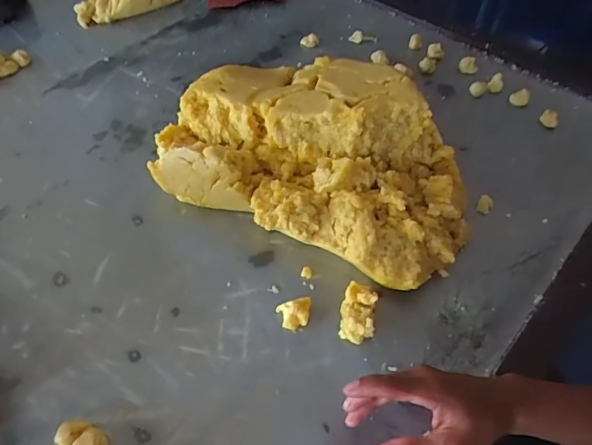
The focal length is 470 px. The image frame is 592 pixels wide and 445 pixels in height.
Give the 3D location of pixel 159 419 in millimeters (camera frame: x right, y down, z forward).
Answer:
(-118, 169, 402)

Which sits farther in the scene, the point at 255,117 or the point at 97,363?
the point at 255,117

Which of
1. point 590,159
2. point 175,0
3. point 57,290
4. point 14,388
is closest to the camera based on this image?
point 14,388

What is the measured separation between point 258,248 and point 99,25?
1.691 feet

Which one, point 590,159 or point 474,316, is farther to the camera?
point 590,159

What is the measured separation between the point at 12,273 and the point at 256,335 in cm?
26.4

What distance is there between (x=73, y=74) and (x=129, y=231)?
12.27 inches

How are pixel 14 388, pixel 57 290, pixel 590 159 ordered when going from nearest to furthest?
pixel 14 388 → pixel 57 290 → pixel 590 159

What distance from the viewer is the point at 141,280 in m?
0.473

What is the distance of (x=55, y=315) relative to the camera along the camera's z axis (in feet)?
1.486

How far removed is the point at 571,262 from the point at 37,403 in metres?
0.531

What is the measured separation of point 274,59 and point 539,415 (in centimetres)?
59.1

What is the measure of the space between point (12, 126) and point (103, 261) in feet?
0.856

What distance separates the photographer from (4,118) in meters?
0.613

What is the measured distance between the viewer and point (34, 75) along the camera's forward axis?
68.1 cm

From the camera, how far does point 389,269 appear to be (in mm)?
445

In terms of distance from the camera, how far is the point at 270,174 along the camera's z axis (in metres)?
0.515

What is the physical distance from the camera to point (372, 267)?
17.49 inches

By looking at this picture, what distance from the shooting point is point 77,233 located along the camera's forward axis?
1.671 ft

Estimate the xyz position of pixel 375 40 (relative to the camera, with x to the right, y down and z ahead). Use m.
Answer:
(0.124, -0.283, 0.727)

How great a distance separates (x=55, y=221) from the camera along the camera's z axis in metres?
0.520

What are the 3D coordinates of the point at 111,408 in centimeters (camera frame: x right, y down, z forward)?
(-16.1, 16.2, 40.7)

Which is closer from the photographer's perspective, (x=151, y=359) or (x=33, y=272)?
(x=151, y=359)
